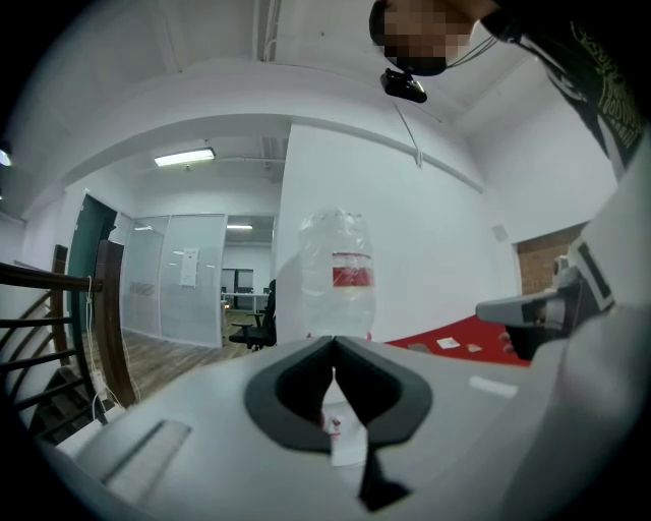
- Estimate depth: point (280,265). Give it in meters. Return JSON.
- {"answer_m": 0.647}
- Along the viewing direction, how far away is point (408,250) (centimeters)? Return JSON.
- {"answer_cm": 83.9}
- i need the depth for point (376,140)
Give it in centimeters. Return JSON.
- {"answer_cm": 95.2}
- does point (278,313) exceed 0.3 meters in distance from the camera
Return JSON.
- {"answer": true}
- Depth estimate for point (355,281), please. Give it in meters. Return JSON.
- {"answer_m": 0.421}
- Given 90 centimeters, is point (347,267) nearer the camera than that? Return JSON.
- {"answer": true}
